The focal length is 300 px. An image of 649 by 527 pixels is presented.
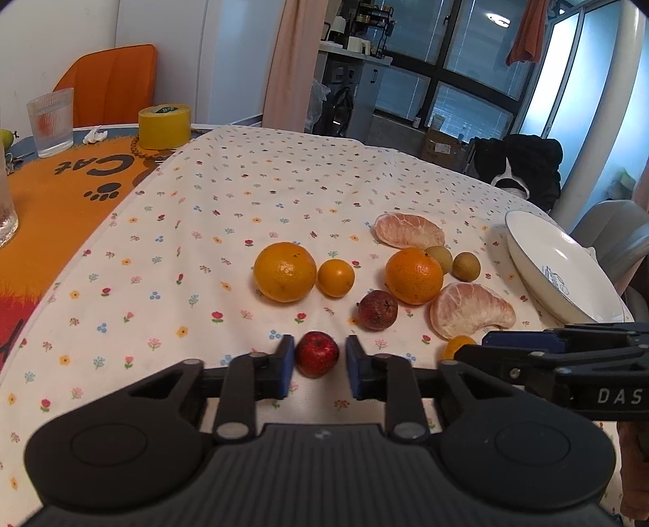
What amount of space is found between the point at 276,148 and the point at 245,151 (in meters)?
0.049

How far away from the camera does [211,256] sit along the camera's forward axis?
19.9 centimetres

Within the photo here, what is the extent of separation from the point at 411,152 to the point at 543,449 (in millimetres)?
2840

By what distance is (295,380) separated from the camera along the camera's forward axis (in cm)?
15.6

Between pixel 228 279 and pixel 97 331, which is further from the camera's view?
pixel 228 279

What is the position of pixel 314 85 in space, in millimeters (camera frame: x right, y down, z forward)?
(-33, -877, 1234)

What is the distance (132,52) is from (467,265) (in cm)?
108.4

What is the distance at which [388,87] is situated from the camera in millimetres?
2388

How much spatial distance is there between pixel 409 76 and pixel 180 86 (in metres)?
2.295

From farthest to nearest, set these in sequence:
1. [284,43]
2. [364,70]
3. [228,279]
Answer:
[364,70]
[284,43]
[228,279]

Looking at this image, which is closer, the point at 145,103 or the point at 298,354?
the point at 298,354

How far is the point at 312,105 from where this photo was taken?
1314 mm

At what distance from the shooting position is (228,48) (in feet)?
2.268

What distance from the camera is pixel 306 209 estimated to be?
283 millimetres

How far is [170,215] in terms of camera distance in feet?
0.756

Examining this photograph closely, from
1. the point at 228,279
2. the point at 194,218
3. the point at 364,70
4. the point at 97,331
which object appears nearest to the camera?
the point at 97,331

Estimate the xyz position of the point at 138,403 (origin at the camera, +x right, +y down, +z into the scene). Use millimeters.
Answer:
(-47, 34, 61)

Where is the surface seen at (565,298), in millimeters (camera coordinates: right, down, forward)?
(220, 25, 206)

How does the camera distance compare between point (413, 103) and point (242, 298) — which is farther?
point (413, 103)

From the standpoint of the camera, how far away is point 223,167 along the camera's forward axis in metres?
0.320

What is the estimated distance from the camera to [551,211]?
1072 millimetres

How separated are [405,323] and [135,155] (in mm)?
379

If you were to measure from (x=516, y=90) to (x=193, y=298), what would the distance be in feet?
9.574
